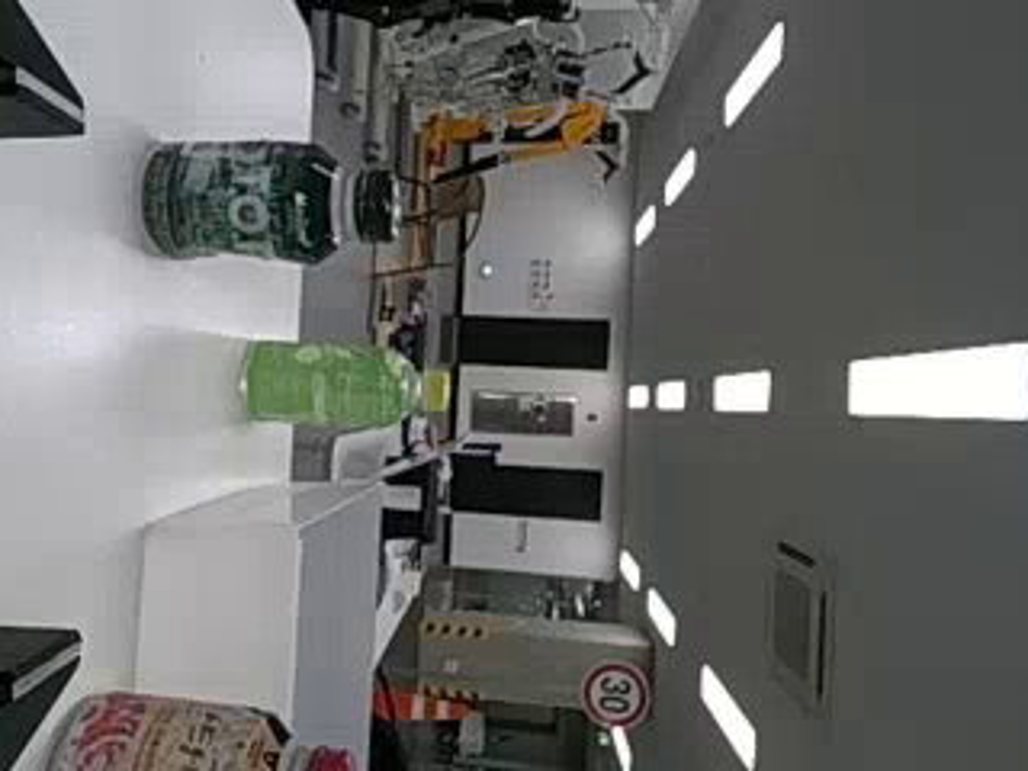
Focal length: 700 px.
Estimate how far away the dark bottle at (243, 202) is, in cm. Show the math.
Physical span ≈ 13.2 cm
Edges: (142, 202), (396, 202)
Span in the image = 396 - 142 = 254 px
Depth = focal length * physical span / span in the image = 700 * 13.2 / 254 = 36.4 cm
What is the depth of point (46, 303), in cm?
29.4
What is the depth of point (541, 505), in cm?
995.3
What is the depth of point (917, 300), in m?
3.058
